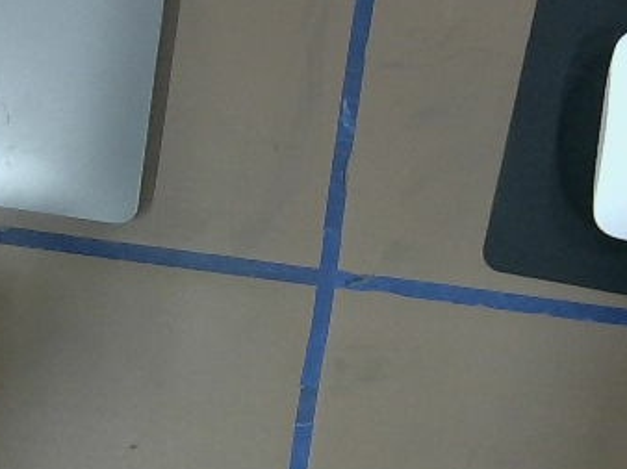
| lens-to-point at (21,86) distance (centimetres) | 45.1 |
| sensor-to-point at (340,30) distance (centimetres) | 45.7 |
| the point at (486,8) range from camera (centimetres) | 45.8 |
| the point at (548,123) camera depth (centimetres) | 46.7 |
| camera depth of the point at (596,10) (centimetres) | 46.0 |
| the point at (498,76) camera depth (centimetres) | 46.3 |
